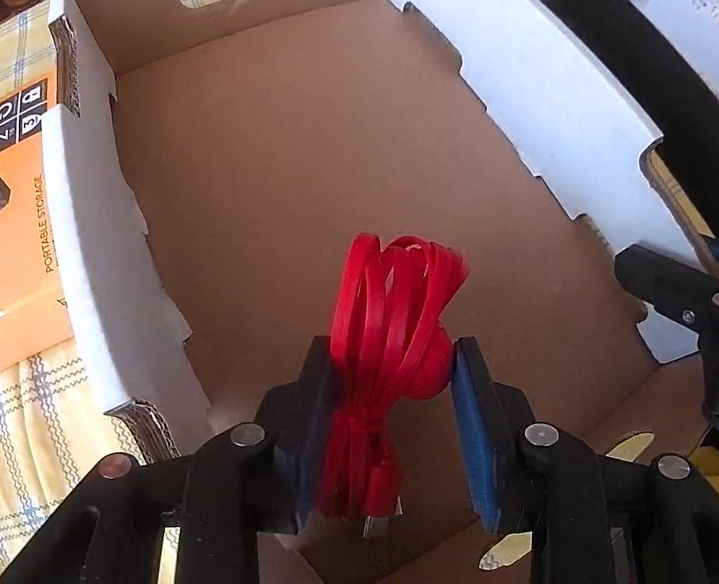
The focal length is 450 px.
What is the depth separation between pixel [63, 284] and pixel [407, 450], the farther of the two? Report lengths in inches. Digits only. 2.2
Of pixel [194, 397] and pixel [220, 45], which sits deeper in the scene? pixel [220, 45]
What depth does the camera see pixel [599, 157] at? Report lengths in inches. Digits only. 5.9
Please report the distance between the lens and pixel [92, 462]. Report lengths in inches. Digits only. 5.3
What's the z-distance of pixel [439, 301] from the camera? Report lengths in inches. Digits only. 4.5
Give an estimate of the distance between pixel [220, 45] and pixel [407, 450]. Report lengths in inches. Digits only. 8.0
